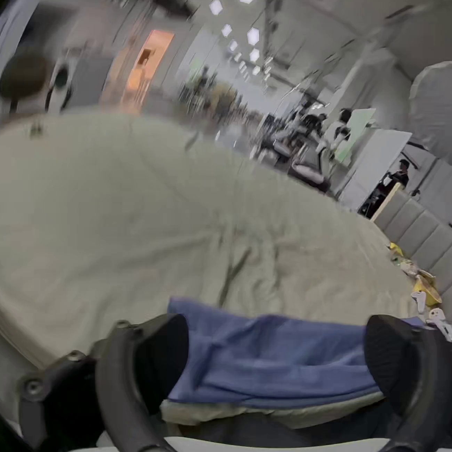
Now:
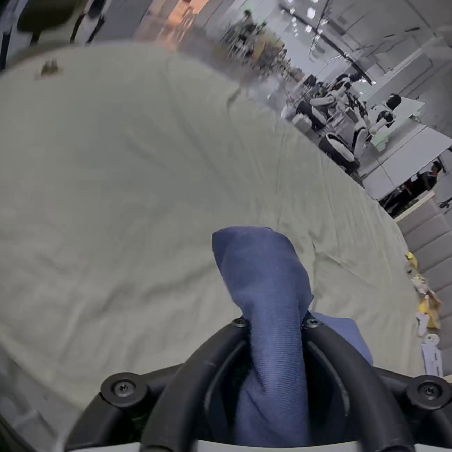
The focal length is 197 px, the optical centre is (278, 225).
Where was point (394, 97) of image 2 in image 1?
[344, 111]
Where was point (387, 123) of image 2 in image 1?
[345, 137]
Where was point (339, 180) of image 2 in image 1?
[302, 192]
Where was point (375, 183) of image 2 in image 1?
[350, 196]
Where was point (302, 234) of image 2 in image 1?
[262, 230]
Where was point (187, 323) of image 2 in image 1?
[155, 289]
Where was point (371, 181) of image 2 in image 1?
[346, 195]
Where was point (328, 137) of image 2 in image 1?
[294, 165]
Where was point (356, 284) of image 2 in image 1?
[329, 268]
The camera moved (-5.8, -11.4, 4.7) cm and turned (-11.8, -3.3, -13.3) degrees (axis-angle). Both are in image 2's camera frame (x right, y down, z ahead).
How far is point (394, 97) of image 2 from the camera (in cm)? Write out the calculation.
Match in image 1: (344, 111)
Lens distortion: too large to triangulate
Depth ≈ 220.2 cm
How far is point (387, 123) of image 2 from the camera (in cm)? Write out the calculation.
Match in image 1: (345, 137)
Lens distortion: too large to triangulate
Depth ≈ 235.8 cm
